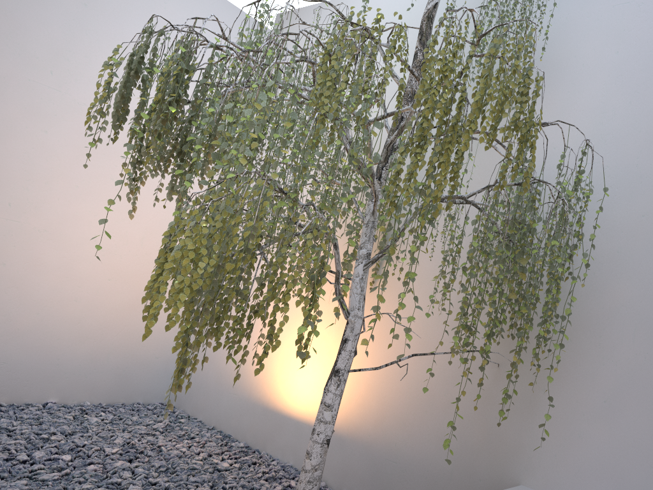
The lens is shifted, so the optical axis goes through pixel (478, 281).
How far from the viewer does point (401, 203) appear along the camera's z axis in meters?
2.30

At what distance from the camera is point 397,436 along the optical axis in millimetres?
3030

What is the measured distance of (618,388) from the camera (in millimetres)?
2422

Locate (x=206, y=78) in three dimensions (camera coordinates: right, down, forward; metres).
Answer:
(-1.11, -0.82, 2.17)

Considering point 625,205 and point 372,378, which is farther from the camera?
point 372,378

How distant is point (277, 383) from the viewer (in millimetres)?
3668

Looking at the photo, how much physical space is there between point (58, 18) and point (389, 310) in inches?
113

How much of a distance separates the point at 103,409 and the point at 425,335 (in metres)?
2.50

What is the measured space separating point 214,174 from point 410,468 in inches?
71.9

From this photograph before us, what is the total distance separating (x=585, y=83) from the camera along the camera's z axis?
284 centimetres

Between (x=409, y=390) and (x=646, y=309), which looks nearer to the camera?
(x=646, y=309)

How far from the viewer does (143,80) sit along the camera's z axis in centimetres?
213

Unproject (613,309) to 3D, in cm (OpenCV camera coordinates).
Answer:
(64, 13, 251)

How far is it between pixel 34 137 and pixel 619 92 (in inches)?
142

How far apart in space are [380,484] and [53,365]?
250 centimetres

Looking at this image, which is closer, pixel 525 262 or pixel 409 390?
pixel 525 262

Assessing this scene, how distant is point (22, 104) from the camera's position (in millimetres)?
3334

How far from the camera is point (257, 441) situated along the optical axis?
3657 mm

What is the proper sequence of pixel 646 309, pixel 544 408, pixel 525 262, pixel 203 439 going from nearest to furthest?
pixel 525 262 → pixel 646 309 → pixel 544 408 → pixel 203 439

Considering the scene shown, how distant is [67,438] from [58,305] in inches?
40.2

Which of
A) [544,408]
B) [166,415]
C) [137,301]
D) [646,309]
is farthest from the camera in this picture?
[137,301]

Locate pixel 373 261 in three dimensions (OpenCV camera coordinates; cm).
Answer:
(-51, -10, 264)

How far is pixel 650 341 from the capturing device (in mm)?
2387
